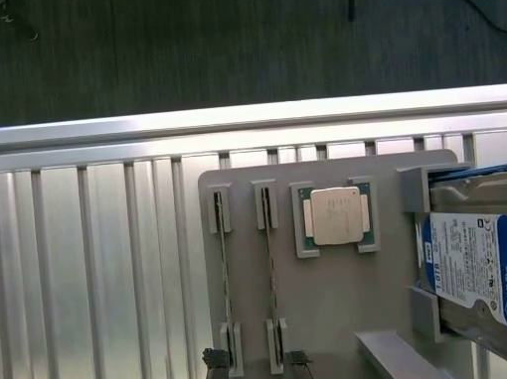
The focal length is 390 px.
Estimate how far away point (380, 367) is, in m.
0.265
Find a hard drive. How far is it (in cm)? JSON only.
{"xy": [486, 237], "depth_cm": 21.6}
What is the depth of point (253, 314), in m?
0.315
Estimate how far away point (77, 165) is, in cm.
32.5
